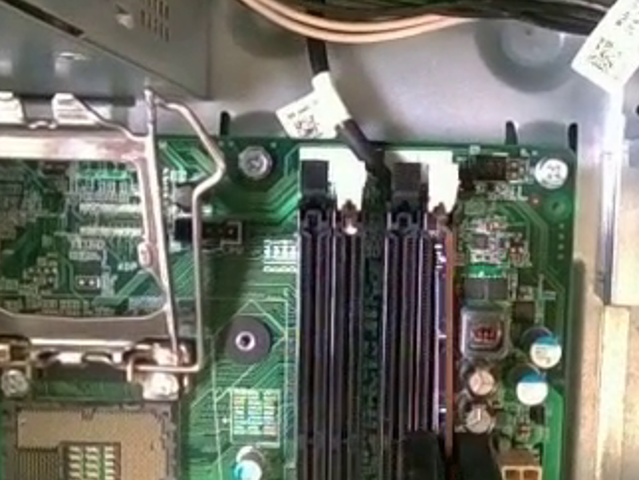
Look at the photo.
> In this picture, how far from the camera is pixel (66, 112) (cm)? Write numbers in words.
Sixteen centimetres.
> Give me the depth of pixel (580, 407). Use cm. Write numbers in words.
Twenty centimetres.
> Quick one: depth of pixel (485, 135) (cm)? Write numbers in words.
Twenty centimetres.
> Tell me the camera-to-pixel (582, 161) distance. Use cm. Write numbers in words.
Twenty centimetres.
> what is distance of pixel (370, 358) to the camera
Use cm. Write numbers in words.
Nineteen centimetres.
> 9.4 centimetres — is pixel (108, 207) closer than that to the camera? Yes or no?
No.
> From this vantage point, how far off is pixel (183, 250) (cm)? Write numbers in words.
Nineteen centimetres.
